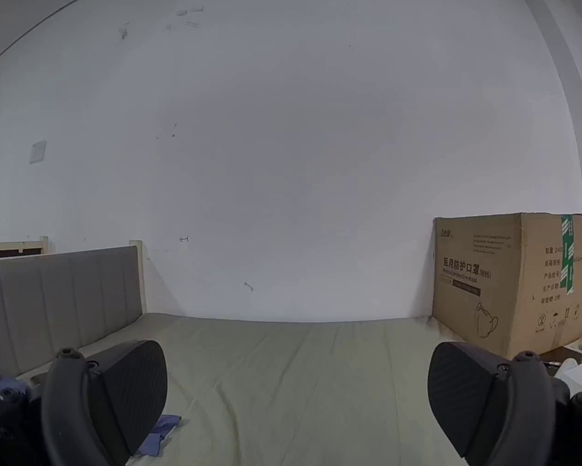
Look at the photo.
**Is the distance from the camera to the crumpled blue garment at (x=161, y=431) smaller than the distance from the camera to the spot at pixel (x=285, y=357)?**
Yes.

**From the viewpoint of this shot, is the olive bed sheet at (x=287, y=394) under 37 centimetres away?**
No.

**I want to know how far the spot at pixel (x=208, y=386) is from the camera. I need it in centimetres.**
64.2 centimetres.

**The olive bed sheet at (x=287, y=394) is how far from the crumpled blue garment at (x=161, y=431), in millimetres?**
336 millimetres.

